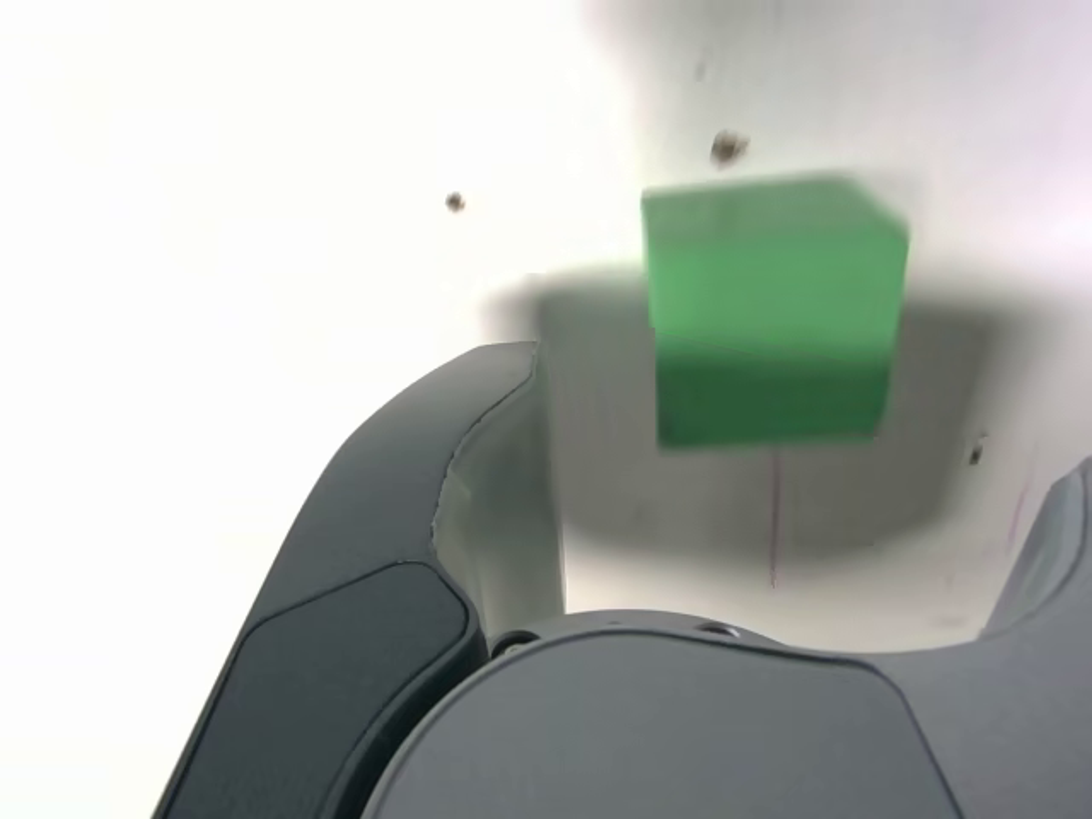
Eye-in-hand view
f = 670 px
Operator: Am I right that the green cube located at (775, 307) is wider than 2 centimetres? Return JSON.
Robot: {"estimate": true}
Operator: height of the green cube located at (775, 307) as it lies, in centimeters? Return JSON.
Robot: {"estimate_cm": 4.0}
